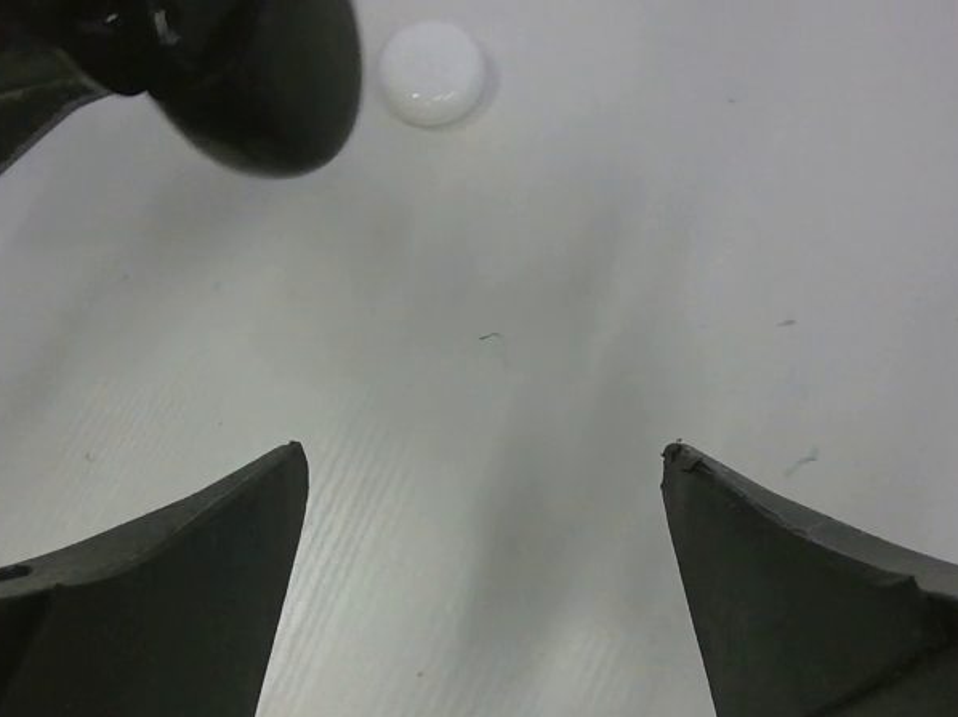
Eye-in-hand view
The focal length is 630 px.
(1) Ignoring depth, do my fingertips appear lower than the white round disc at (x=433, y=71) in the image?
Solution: yes
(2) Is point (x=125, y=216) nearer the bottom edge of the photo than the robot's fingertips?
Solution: no
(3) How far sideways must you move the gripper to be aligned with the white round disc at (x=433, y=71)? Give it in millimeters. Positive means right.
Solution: -23
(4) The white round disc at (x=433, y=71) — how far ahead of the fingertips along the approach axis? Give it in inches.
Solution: 7.8
